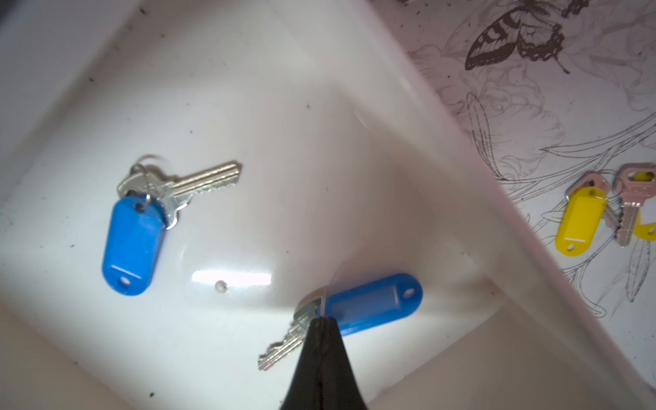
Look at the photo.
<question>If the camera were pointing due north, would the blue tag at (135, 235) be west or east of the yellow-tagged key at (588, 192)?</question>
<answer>west</answer>
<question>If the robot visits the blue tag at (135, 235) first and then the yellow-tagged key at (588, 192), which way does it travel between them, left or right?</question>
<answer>right</answer>
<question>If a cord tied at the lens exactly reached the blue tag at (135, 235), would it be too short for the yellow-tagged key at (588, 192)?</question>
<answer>yes</answer>
